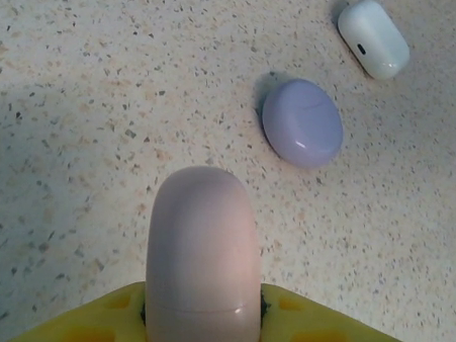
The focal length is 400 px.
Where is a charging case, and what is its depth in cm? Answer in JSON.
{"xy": [366, 26], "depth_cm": 26.9}
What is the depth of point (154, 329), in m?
0.063
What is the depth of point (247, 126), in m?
0.207
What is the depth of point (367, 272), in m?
0.217
